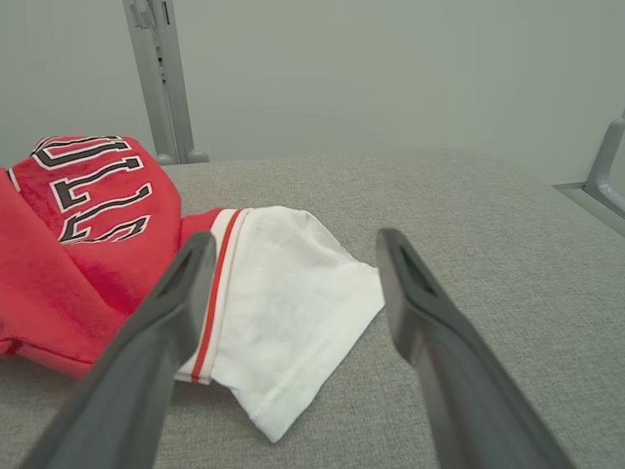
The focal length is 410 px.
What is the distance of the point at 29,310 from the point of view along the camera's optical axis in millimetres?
182

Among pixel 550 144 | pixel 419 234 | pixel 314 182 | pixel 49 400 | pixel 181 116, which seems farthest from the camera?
pixel 550 144

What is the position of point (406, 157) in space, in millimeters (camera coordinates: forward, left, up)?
(459, -105, 86)

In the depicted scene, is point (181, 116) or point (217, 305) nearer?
point (217, 305)

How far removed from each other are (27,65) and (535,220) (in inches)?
27.78

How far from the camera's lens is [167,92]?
0.639 meters

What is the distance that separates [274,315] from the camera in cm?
21.8

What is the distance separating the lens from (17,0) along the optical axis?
0.524 m

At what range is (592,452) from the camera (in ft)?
0.662

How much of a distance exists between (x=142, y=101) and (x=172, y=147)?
0.298 ft

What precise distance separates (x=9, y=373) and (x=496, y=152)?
2.837 ft

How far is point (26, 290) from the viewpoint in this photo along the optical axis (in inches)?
7.34

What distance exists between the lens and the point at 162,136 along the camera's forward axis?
671 mm

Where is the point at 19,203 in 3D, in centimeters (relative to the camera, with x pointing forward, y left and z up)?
(21.5, 16.6, 1.7)

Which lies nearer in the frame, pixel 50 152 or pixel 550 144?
pixel 50 152

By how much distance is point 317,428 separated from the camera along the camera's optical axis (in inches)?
7.84

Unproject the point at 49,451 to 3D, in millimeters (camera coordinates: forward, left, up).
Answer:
(56, 37, -31)

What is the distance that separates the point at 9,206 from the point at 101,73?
48.1cm

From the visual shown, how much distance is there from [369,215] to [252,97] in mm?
419

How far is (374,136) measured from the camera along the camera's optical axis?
76.0 cm

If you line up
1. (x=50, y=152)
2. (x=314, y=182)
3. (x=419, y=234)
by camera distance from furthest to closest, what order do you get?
(x=314, y=182) → (x=419, y=234) → (x=50, y=152)

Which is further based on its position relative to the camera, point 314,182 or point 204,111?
point 204,111

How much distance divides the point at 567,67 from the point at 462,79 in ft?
0.706
